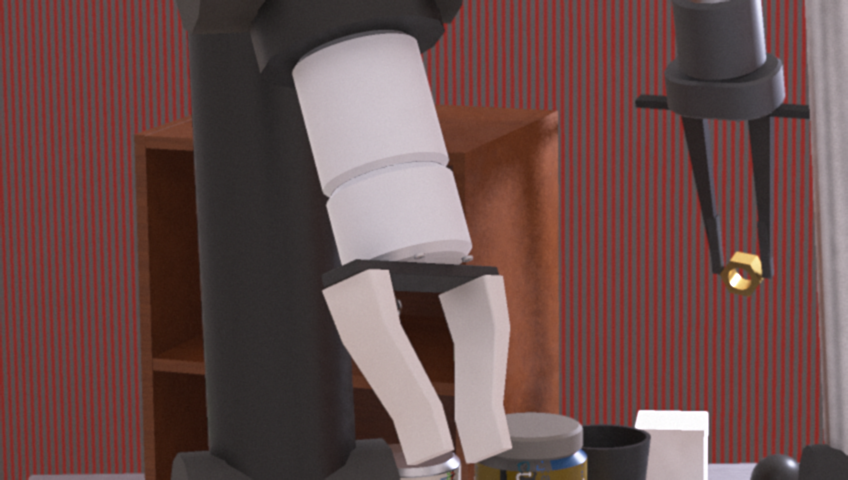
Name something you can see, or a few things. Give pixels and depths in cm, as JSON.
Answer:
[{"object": "nut", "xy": [736, 281], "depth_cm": 218.1}]

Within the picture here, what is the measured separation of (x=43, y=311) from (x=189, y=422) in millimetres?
3036

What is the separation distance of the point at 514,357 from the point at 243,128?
0.38m

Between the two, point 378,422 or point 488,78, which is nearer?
point 378,422

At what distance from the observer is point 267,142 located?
173.1cm

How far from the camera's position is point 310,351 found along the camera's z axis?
5.710 ft

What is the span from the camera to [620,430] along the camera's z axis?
6.983ft

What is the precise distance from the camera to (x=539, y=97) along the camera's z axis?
4.80 m

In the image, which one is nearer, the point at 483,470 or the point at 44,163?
the point at 483,470

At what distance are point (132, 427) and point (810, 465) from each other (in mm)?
3379

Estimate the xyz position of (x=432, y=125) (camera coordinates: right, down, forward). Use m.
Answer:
(0.004, -0.049, 1.361)

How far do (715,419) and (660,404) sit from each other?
8.8cm

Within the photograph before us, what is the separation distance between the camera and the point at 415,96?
4.458ft

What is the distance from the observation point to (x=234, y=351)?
5.716ft

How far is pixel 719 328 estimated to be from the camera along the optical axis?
4790mm

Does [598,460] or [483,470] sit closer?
[483,470]

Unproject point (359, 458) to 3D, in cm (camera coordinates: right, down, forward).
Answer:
(-3.6, 12.2, 176.3)

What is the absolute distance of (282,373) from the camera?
5.694 ft
